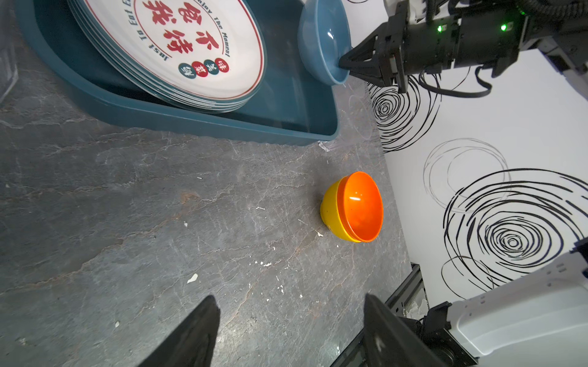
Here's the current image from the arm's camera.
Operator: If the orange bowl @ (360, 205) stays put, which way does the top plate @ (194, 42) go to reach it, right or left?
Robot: right
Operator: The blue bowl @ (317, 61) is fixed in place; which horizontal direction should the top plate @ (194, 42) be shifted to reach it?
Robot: right
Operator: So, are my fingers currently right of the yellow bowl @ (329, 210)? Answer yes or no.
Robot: no
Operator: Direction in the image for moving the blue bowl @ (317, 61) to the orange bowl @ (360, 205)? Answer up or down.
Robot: down
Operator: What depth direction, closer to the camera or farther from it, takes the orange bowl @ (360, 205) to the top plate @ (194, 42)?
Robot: closer
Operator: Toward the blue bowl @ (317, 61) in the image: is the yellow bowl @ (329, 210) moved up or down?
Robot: up
